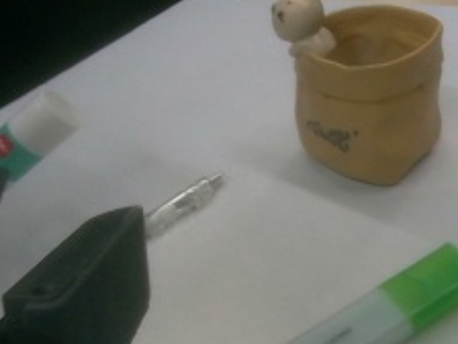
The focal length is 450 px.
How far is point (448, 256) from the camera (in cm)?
19.2
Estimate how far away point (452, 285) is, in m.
0.18
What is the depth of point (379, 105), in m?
0.22
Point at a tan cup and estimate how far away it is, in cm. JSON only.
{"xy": [367, 87], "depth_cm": 21.0}
